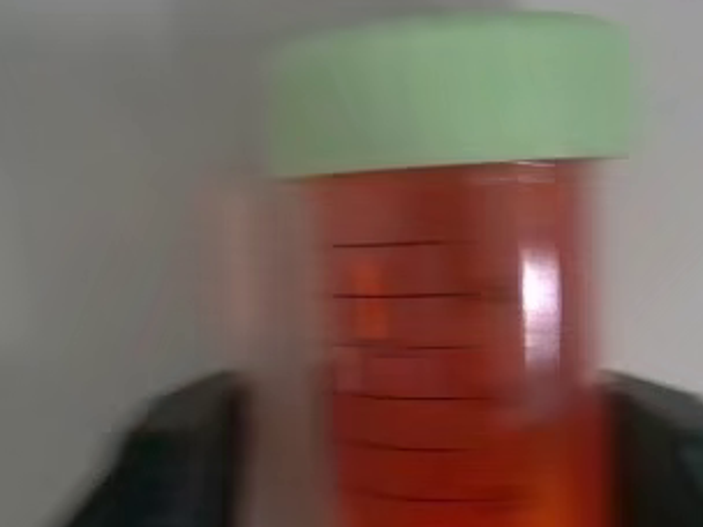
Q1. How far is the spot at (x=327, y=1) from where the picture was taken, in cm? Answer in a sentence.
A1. Looking through the camera, the spot at (x=327, y=1) is about 10.0 cm away.

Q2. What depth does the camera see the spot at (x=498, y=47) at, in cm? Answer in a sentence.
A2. The z-distance from the camera to the spot at (x=498, y=47) is 7.9 cm.

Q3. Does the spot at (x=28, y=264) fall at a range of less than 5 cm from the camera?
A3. No

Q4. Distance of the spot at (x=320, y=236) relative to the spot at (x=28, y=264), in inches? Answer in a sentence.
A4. The straight-line distance between the spot at (x=28, y=264) and the spot at (x=320, y=236) is 1.3 in.

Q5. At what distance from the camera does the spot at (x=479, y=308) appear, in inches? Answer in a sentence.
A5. Measured from the camera, the spot at (x=479, y=308) is 3.2 in away.

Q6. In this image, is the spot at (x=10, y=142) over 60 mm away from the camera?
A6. Yes

